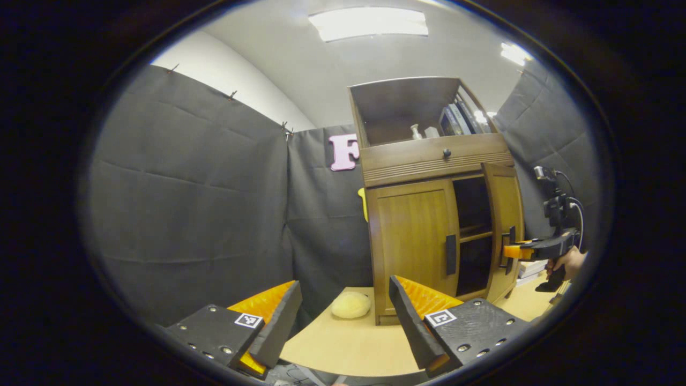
the spot at x=237, y=310 / the spot at x=290, y=316 distance (cm): 3.9
larger camera distance the spot at x=237, y=310 or the spot at x=290, y=316: spot at x=290, y=316
3D distance between the spot at x=274, y=297 and the spot at x=277, y=305 (cm): 1.1
